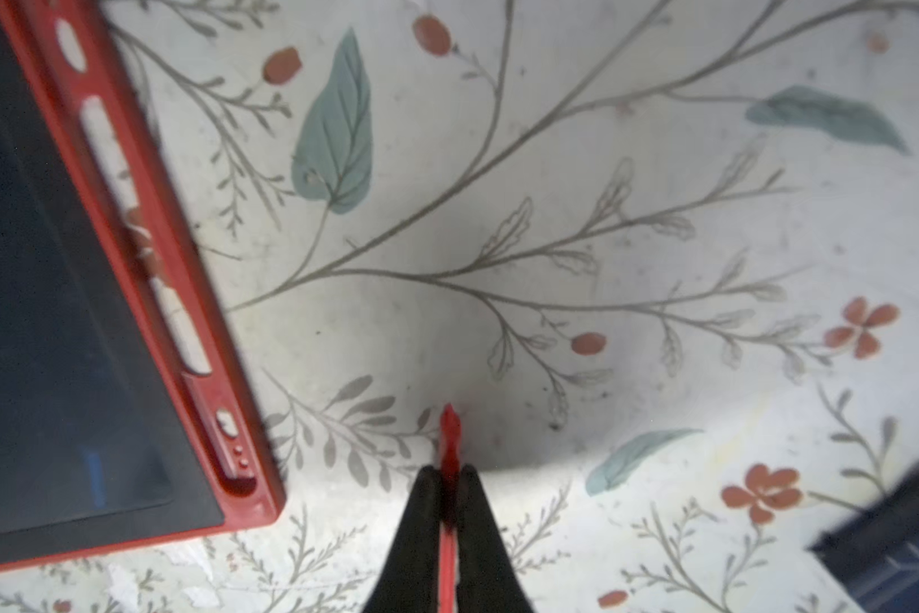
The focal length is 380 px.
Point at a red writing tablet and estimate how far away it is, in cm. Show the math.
Pixel: (15, 291)
Edge pixels: (106, 27), (106, 552)
Apparent size = 552 - 27 = 525 px
True size ≈ 12.7 cm
Distance = focal length * true size / apparent size = 380 * 12.7 / 525 = 9.2 cm
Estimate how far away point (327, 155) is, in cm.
8.1
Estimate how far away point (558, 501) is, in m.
0.103
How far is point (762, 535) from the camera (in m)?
0.104
